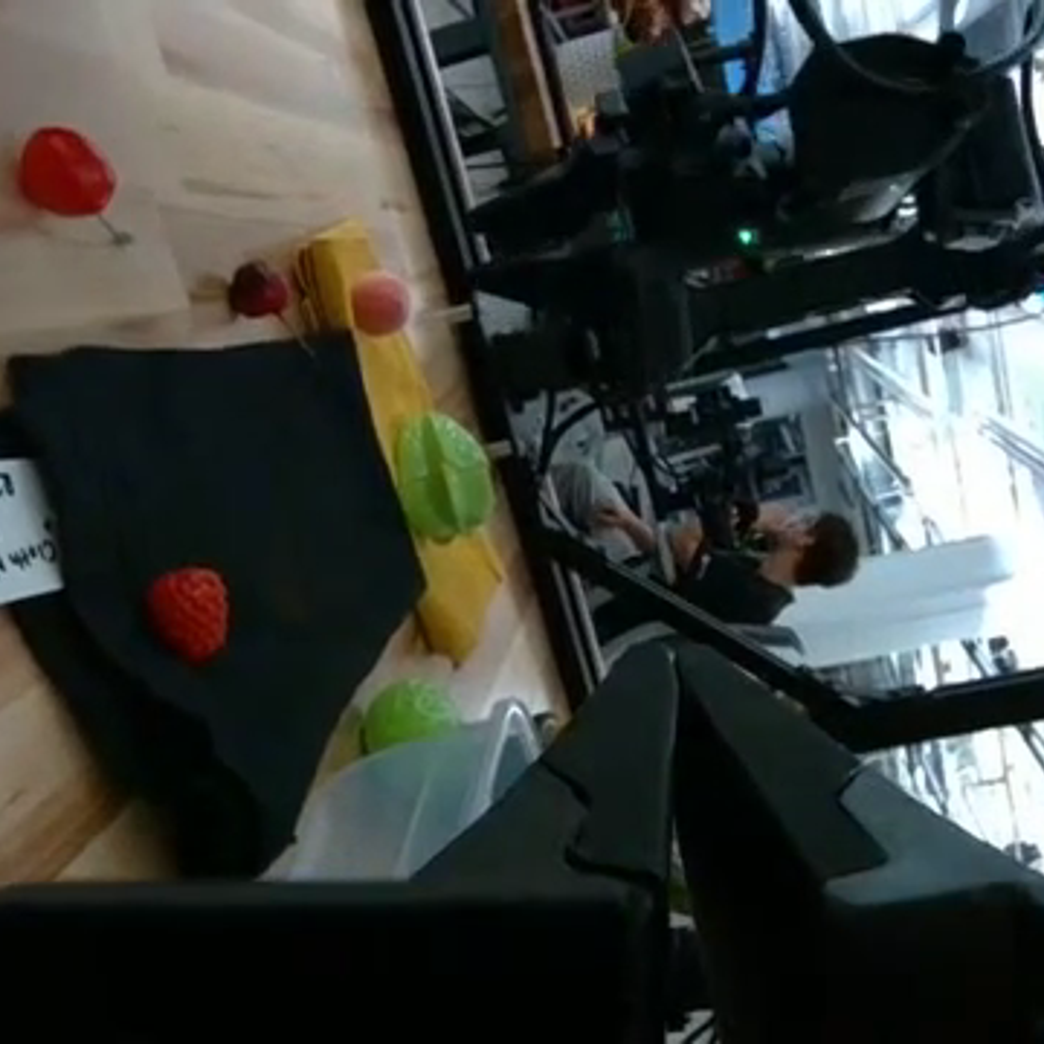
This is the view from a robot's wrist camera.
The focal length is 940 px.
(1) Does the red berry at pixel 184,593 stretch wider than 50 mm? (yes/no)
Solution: No.
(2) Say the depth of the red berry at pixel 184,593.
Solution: 283 mm.
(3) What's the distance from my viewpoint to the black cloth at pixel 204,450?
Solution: 329 mm.
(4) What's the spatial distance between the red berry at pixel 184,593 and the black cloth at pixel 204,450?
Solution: 67 mm.
